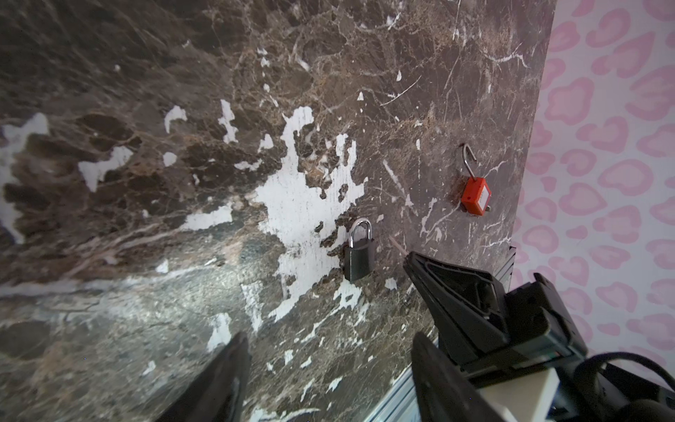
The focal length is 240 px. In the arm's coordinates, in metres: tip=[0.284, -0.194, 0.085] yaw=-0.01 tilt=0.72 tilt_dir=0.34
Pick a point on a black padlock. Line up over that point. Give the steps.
Black padlock: at (359, 256)
Where the gripper would land: (248, 272)
Gap right in the image: about 0.092 m
Gap up in the image: about -0.011 m (as if seen from straight overhead; perspective puts the point's pixel above the landing spot)
Image right, in the arm's axes = (cos(yaw), sin(yaw)) = (cos(-0.01), sin(-0.01)) = (1.000, -0.010)
Image up, in the arm's axes = (-sin(yaw), cos(yaw)) = (0.010, 1.000)
Move = gap right * image right + gap up * image up = 0.092 * (1.000, -0.010) + (-0.011) * (0.010, 1.000) = (0.092, -0.012) m
New position = tip + move = (0.284, -0.194) + (0.092, -0.012) = (0.376, -0.206) m
Length of the move = sqrt(0.092^2 + (-0.012)^2) = 0.093 m
Lined up to begin with (within 0.02 m)? 0.093 >= 0.02, so no
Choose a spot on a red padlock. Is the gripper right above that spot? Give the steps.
Red padlock: at (476, 197)
Where the gripper would land: (248, 272)
Gap right in the image: about 0.322 m
Gap up in the image: about 0.011 m
Image right, in the arm's axes = (cos(yaw), sin(yaw)) = (cos(-0.01), sin(-0.01)) = (1.000, -0.010)
Image up, in the arm's axes = (-sin(yaw), cos(yaw)) = (0.010, 1.000)
Move = gap right * image right + gap up * image up = 0.322 * (1.000, -0.010) + 0.011 * (0.010, 1.000) = (0.322, 0.008) m
New position = tip + move = (0.284, -0.194) + (0.322, 0.008) = (0.606, -0.186) m
Length of the move = sqrt(0.322^2 + 0.008^2) = 0.322 m
Lined up (within 0.02 m)? 0.322 >= 0.02, so no
